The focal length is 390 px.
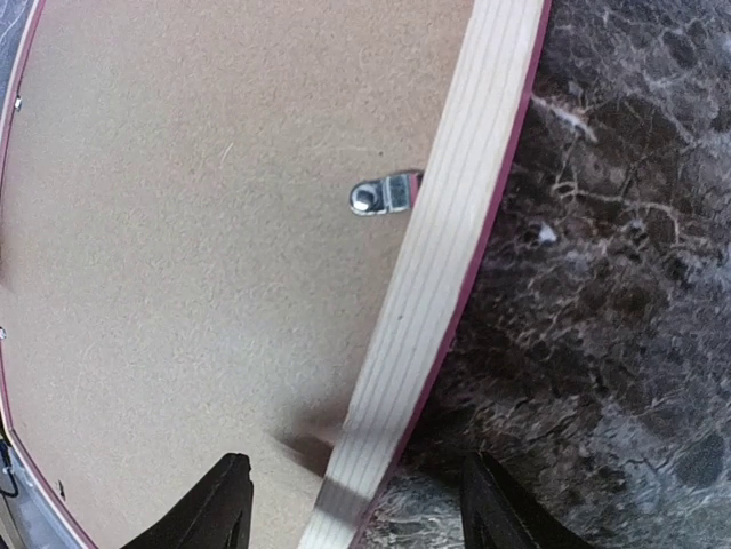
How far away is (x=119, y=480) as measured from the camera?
166mm

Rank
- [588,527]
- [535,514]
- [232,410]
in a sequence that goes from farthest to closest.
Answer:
[232,410] > [588,527] > [535,514]

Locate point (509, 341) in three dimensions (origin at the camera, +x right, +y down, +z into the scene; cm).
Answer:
(3.8, 1.6, 8.9)

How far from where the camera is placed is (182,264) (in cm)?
12.6

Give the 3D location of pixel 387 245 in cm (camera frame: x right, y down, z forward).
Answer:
(0.8, -0.7, 9.7)

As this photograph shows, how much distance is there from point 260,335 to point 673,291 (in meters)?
0.113

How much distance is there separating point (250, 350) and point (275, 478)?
0.046 m

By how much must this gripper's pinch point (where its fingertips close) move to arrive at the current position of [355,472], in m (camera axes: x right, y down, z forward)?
(0.000, 0.000, 0.001)

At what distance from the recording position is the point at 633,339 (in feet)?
0.249

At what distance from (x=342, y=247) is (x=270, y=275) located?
0.080ft

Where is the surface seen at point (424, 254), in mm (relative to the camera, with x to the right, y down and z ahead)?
(15, -5, 85)

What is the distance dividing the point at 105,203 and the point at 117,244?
0.020 meters

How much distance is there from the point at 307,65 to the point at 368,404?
0.304 feet

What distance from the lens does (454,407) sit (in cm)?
9.6

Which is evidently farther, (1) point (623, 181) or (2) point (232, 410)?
(2) point (232, 410)

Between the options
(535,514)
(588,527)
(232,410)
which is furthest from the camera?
(232,410)

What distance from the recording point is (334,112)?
0.099 metres

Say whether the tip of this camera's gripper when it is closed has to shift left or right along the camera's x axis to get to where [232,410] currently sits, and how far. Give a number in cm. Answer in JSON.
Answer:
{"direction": "left", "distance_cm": 4.2}

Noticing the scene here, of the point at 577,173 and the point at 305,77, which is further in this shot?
the point at 305,77

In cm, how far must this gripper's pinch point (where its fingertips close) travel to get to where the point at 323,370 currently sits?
3.0

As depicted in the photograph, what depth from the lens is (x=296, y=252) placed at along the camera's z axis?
0.351ft

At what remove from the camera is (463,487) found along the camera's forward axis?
3.65 inches

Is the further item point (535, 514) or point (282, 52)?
point (282, 52)

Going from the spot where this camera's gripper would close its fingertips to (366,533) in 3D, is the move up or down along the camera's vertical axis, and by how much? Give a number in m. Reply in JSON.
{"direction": "down", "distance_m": 0.035}

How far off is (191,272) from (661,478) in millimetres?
157

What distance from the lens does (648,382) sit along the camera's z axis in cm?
7.5

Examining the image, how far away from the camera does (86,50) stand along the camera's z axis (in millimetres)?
148
